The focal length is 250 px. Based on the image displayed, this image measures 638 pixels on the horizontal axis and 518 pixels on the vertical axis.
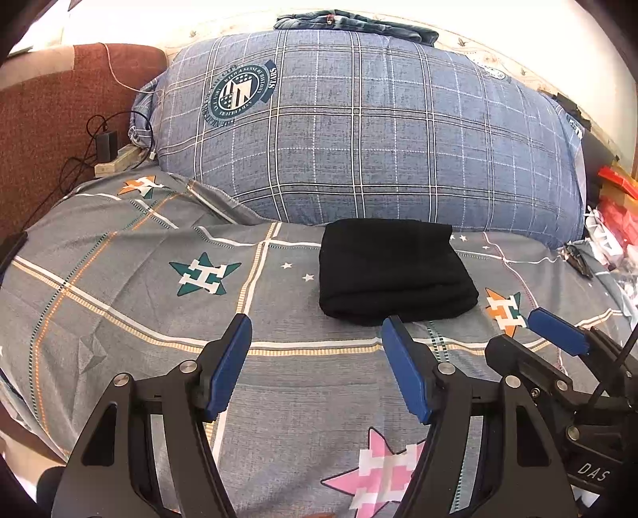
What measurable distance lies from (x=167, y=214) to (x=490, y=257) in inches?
23.24

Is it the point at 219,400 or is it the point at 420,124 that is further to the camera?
the point at 420,124

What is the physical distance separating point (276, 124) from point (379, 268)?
33.6 cm

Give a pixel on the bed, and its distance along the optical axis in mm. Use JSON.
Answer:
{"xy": [120, 303], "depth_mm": 223}

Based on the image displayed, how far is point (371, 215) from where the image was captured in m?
0.472

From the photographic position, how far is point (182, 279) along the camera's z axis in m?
0.316

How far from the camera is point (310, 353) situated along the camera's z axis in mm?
243

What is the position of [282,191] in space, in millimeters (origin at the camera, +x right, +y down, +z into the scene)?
(-64, -131, 448)

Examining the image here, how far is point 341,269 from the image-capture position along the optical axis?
0.872ft

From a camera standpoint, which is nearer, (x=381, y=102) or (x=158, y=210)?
(x=158, y=210)

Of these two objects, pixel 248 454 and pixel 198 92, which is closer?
pixel 248 454

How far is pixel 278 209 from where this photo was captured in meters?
0.467

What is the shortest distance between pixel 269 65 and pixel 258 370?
0.528 m

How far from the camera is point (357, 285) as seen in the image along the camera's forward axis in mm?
246

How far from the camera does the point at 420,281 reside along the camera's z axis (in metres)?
0.251

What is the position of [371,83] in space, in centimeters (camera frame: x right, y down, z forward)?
(11.0, -34.9, 38.4)

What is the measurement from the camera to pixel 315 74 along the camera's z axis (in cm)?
38.1

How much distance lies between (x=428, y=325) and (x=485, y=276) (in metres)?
0.175
